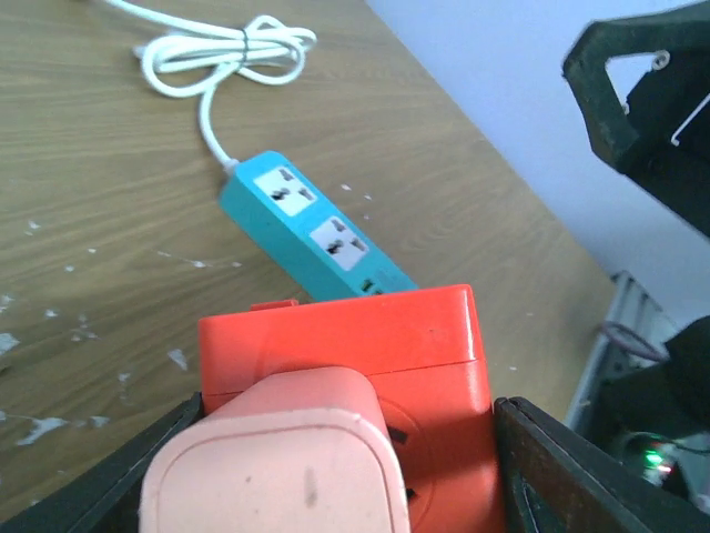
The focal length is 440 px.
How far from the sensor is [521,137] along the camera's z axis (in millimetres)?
644

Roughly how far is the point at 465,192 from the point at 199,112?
30.2 centimetres

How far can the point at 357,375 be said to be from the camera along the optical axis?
8.3 centimetres

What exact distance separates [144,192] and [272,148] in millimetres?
120

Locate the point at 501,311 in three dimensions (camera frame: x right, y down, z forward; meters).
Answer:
(0.139, 0.038, 0.406)

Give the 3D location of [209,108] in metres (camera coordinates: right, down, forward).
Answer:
(-0.112, -0.127, 0.337)

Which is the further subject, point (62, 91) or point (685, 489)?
point (685, 489)

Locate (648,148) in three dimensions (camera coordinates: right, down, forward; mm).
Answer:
(121, -50, 177)

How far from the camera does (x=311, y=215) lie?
286mm

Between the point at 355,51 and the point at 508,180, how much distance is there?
26.4 centimetres

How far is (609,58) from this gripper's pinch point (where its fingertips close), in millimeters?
137

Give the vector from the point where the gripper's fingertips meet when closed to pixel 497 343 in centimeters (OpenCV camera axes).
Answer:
(12.4, 2.8, 28.0)

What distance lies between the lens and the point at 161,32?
35.6 cm

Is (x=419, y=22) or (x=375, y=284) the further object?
(x=419, y=22)

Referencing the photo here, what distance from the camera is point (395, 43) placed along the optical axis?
2.121 ft

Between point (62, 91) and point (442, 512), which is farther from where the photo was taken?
point (62, 91)

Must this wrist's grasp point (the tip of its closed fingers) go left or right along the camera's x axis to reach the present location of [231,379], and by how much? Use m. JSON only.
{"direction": "left", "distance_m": 0.026}

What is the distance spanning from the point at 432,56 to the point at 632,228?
395 mm

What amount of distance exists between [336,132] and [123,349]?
0.287 meters

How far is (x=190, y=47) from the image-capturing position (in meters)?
0.318

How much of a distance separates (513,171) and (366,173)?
309 millimetres

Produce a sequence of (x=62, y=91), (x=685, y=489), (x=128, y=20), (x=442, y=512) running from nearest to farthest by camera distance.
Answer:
(x=442, y=512) → (x=62, y=91) → (x=128, y=20) → (x=685, y=489)

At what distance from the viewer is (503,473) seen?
0.090 meters

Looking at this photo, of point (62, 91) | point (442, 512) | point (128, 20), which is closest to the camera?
point (442, 512)

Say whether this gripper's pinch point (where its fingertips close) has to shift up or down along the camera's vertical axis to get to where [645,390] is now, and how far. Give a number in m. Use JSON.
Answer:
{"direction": "down", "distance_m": 0.068}

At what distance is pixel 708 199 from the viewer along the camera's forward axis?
6.43 inches

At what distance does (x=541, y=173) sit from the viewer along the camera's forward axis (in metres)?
0.644
